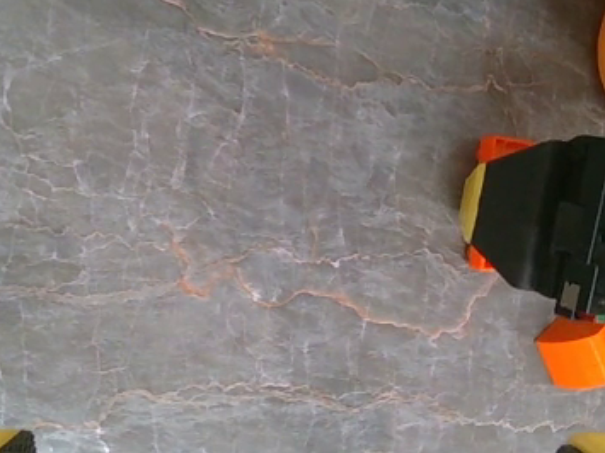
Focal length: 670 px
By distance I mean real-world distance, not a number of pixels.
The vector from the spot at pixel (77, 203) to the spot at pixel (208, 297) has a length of 6.3 cm.
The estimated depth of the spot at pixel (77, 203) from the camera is 23.7 cm.
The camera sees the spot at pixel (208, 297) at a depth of 26.5 cm.
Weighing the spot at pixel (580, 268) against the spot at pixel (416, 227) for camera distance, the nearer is the spot at pixel (580, 268).
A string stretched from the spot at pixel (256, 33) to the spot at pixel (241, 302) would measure 10.8 cm.
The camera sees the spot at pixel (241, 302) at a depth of 27.2 cm.
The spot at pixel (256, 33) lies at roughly 26.6 cm from the camera.
